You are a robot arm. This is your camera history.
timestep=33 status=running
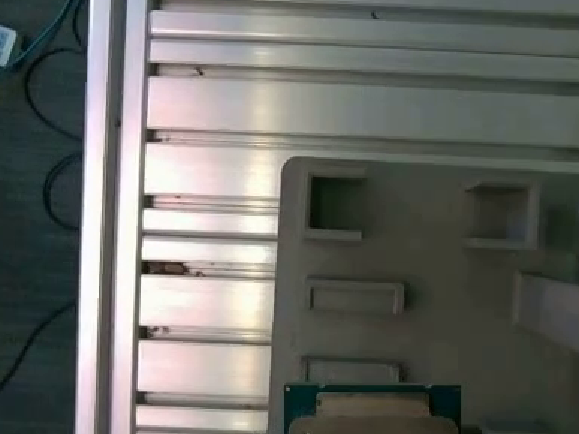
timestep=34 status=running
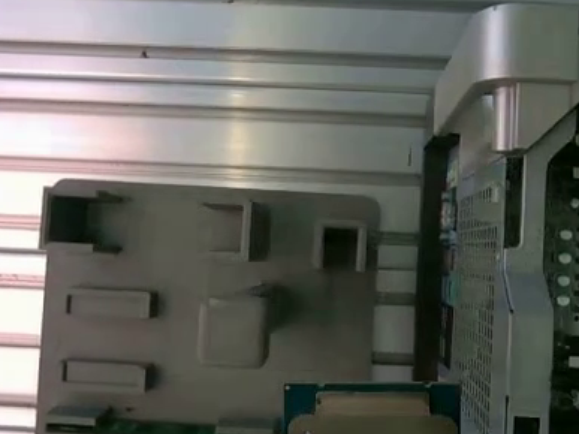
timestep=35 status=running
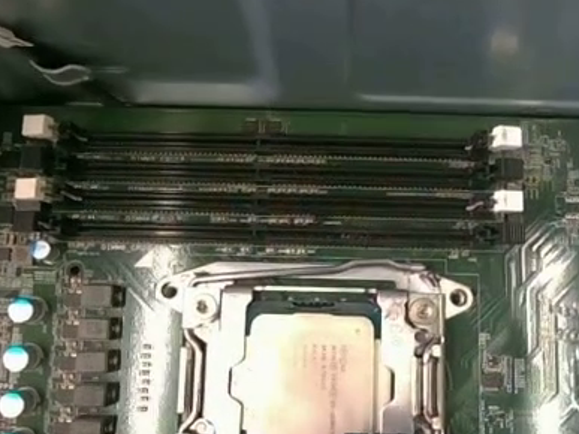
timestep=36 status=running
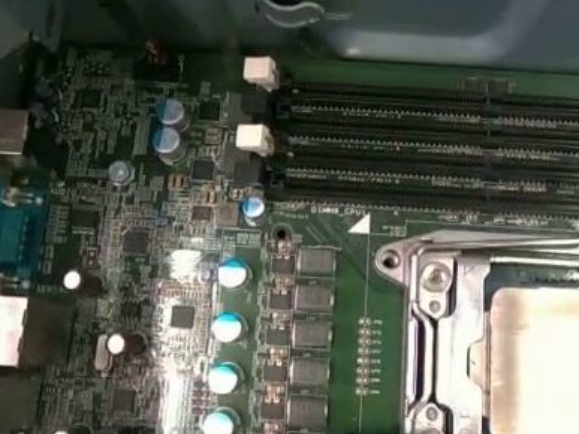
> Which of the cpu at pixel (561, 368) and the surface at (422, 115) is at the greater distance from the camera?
the surface at (422, 115)
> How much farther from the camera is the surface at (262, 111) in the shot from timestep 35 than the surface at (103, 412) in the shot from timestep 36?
4 centimeters
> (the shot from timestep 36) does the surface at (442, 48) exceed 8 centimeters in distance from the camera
yep
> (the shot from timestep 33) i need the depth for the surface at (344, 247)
about 35 centimeters
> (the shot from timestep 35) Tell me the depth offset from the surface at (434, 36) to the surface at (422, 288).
about 3 centimeters
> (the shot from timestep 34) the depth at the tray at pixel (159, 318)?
about 39 centimeters
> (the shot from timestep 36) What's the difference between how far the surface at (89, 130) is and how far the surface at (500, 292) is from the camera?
about 3 centimeters
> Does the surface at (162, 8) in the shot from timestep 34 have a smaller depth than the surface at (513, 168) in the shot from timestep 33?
nope
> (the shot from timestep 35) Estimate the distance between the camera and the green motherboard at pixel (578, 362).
about 19 centimeters
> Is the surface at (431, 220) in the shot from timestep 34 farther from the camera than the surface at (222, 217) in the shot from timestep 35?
yep
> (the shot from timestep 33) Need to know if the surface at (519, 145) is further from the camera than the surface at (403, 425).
yep
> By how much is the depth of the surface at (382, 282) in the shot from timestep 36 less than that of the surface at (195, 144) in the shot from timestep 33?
19 centimeters
